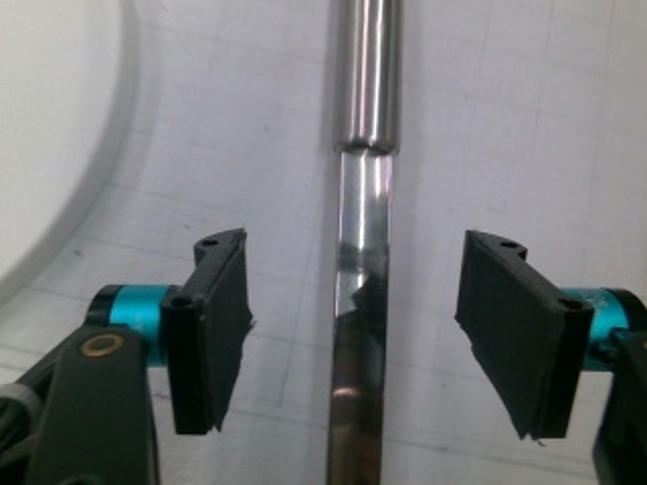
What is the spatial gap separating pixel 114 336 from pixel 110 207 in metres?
0.09

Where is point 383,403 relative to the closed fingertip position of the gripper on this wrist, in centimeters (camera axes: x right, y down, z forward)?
(1.1, 4.1, 1.9)

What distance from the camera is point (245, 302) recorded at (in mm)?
107

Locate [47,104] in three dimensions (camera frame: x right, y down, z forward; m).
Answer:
(-0.088, -0.044, 0.136)

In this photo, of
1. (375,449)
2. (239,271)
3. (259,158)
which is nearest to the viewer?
(239,271)

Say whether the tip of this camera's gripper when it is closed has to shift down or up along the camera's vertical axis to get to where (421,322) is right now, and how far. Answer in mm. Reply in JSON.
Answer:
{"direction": "down", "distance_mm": 19}

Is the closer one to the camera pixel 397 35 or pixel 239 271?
pixel 239 271

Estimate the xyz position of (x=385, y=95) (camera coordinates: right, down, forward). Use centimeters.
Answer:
(1.9, -4.6, 14.0)

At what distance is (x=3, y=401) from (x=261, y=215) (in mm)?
94

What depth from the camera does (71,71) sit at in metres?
0.14

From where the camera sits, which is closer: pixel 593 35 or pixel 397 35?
pixel 397 35

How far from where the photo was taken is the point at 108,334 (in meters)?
0.07

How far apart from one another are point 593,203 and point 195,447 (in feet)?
0.53

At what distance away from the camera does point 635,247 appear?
0.16 metres

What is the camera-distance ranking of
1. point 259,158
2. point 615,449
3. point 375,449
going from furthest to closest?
point 259,158
point 375,449
point 615,449

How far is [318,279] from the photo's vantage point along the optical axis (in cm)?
14.8

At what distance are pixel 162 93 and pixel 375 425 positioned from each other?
0.13 metres

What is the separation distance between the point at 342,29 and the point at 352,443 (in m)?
0.13

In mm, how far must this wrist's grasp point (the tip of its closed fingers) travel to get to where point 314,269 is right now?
36

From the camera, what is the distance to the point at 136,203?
145mm

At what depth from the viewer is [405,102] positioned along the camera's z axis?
0.517 ft

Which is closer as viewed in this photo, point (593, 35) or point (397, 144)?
point (397, 144)

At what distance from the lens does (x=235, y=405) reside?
141mm

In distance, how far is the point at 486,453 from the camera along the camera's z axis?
0.15 m

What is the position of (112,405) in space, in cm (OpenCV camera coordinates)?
(-2.7, 2.1, 5.6)

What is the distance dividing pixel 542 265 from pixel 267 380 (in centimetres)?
10.2

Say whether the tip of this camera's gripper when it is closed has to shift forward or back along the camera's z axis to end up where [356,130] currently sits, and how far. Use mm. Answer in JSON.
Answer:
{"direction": "forward", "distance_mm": 23}
